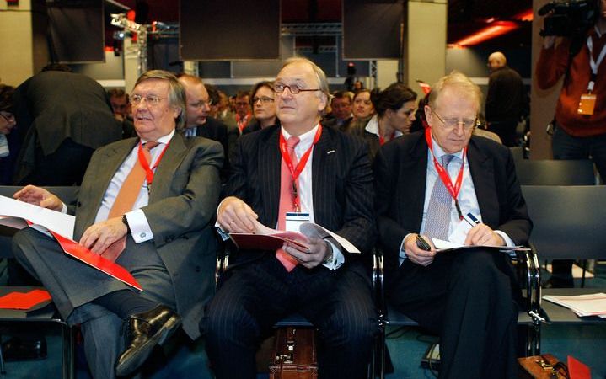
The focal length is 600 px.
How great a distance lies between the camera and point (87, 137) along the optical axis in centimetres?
393

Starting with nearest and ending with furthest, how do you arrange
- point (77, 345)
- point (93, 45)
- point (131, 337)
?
point (131, 337) < point (77, 345) < point (93, 45)

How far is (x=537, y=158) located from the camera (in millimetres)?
7184

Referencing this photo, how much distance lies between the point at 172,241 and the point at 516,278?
5.11ft

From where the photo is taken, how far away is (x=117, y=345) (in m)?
2.51

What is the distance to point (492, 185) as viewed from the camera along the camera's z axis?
2.82m

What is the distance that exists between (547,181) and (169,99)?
2635 mm

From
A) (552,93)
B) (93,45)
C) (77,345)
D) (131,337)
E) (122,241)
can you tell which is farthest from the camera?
(93,45)

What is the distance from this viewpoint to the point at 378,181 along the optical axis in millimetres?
2924

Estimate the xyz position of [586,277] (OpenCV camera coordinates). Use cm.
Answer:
(243, 75, 517)

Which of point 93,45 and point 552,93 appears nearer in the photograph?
point 552,93

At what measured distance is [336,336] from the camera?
7.85ft

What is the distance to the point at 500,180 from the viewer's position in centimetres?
285

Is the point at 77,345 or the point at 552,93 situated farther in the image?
the point at 552,93

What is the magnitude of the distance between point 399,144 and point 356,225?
0.51 m

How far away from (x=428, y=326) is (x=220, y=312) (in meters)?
0.88

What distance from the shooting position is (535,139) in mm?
7242

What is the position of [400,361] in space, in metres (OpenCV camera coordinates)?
(0.57, 1.00, 3.52)

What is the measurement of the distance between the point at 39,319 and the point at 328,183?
1.37 meters

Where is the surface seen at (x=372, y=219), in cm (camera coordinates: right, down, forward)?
(32, 14, 277)

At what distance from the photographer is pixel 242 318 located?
2.38 m

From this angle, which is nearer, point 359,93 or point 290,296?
point 290,296

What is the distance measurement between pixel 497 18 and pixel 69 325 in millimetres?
17363
